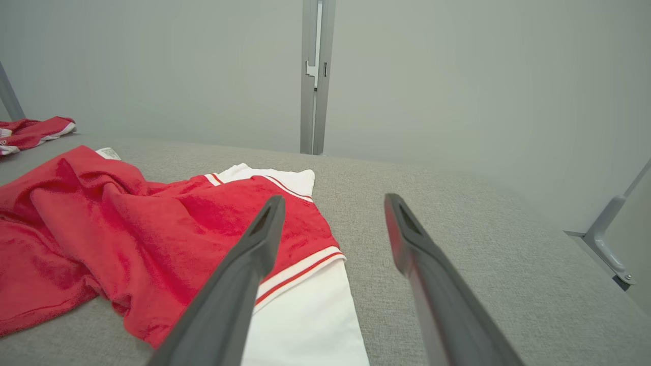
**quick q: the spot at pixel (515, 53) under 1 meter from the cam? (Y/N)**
Y

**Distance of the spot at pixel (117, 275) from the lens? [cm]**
19.1 centimeters

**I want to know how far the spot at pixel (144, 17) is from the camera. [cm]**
63.9 centimeters

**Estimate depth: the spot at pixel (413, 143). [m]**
0.752 meters

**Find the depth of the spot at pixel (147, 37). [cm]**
66.2 centimeters

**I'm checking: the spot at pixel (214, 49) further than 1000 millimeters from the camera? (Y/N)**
N

